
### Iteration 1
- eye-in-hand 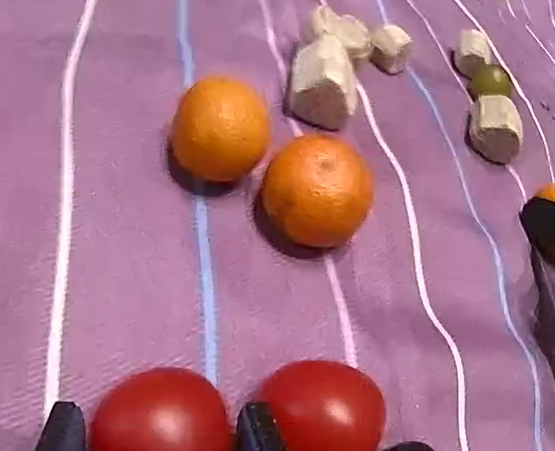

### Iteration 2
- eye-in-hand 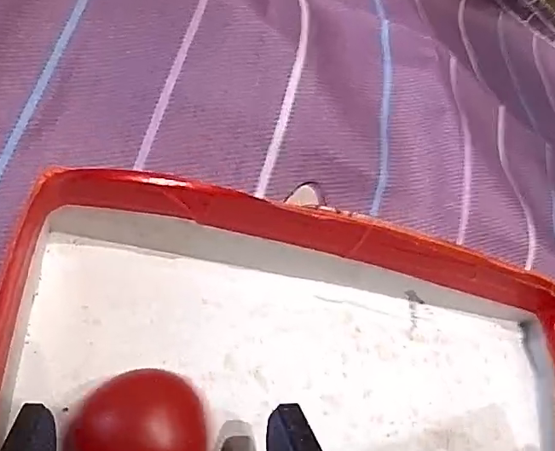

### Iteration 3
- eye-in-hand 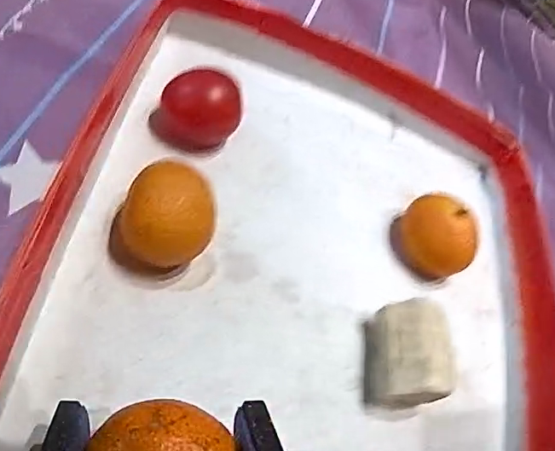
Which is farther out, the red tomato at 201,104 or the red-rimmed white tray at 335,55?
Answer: the red-rimmed white tray
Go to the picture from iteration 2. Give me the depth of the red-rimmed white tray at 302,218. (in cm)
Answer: 15.0 centimetres
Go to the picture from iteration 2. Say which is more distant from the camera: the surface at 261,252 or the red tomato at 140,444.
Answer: the surface at 261,252
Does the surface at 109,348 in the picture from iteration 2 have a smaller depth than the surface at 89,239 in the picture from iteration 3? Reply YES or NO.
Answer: YES
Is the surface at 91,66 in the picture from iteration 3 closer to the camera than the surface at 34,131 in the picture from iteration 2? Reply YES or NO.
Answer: NO
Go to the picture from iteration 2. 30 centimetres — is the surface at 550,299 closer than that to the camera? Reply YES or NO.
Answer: YES
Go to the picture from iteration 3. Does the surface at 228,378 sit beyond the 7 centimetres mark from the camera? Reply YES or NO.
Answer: YES
